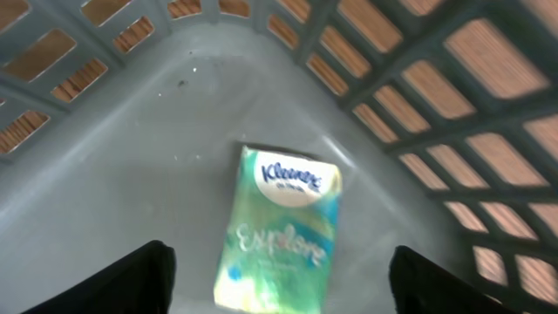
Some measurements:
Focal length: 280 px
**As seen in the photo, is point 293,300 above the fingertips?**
No.

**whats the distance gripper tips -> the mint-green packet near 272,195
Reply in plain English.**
Something like 4.8 cm.

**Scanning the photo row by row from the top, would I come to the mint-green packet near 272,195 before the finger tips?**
Yes.

